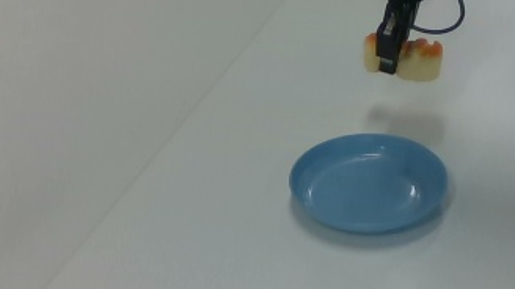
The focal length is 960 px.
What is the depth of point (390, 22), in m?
1.23
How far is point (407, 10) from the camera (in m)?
1.24
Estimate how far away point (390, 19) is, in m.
1.23
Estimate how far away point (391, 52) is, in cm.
126.3
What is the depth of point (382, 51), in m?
1.27
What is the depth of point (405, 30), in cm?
125.8
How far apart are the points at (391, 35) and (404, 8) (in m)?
0.04
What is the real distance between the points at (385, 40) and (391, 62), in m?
0.07
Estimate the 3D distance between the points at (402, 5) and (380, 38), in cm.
5.0
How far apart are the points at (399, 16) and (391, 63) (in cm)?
8.8
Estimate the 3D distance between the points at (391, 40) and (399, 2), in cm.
4.8
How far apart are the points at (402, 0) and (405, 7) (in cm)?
1.3
